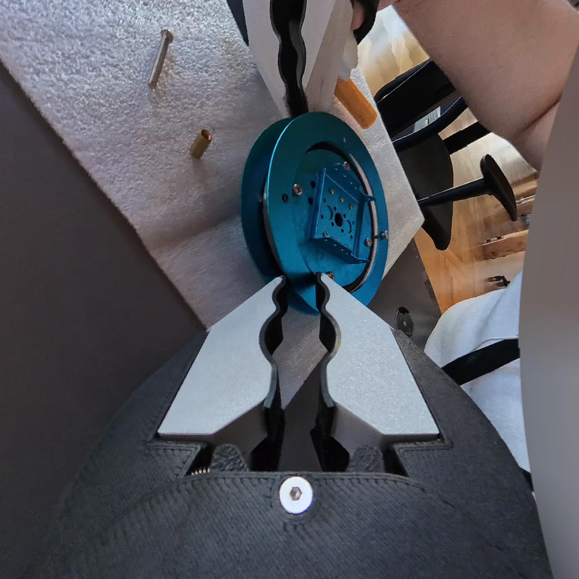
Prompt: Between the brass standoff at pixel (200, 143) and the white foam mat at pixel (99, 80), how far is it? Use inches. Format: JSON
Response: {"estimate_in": 1.9}

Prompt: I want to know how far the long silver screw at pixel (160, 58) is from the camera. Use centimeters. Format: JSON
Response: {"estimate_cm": 15.5}

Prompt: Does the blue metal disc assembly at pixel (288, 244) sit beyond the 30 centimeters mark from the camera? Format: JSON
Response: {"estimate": false}

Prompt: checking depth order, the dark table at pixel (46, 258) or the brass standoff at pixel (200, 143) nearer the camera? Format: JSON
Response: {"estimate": "dark table"}

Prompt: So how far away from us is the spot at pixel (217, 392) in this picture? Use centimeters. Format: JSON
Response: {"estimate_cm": 7.4}

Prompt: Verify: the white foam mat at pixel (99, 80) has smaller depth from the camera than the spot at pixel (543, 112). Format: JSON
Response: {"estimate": true}

